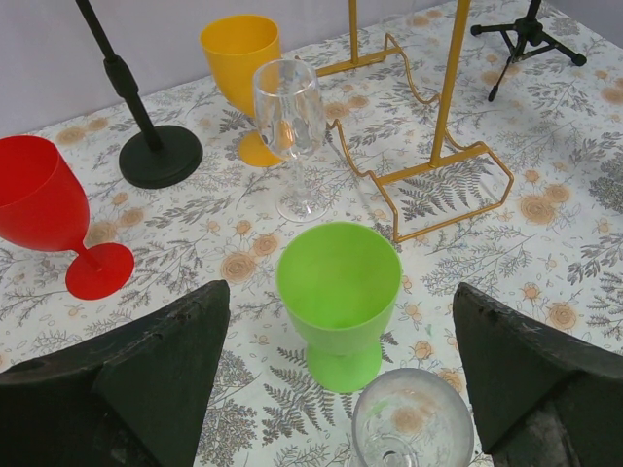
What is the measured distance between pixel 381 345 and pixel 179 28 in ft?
1.759

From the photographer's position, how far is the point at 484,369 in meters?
0.112

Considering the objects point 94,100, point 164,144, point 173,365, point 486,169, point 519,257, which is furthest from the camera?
point 94,100

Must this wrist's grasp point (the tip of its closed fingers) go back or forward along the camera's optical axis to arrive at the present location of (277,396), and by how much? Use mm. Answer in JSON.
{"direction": "forward", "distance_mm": 246}

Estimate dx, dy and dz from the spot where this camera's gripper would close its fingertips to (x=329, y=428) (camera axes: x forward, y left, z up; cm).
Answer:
(22.5, -0.7, -15.6)

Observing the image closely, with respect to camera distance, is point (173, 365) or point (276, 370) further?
point (276, 370)

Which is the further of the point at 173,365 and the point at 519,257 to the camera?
the point at 519,257

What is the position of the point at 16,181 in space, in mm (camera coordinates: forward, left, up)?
(401, 268, 47)

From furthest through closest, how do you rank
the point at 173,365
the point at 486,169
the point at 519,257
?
1. the point at 486,169
2. the point at 519,257
3. the point at 173,365

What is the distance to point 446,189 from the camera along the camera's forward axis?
52.3 centimetres

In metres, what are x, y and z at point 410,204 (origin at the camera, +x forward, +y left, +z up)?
(0.514, -0.124, 0.036)

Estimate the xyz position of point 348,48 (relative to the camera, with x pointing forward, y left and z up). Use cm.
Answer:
(72.0, -6.4, 32.0)

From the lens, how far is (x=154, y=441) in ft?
0.313

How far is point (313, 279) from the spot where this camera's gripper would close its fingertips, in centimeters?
18.8

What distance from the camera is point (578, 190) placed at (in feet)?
1.659

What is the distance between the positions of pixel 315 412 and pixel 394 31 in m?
0.652

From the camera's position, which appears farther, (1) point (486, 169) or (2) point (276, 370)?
(1) point (486, 169)

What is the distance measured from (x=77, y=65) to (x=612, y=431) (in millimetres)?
716

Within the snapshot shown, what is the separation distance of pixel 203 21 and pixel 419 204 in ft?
1.395

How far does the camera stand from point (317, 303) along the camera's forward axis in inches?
13.78

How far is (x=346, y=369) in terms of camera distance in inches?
15.70

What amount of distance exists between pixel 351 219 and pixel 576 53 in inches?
18.96

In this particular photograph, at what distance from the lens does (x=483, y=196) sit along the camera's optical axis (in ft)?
1.682

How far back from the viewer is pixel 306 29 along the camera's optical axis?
0.716 m

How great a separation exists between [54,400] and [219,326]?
0.255 feet

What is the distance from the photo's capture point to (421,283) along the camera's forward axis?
45.0 centimetres

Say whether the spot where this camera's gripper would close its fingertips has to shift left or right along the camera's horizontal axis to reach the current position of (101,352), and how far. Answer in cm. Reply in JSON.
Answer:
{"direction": "left", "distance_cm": 5.1}
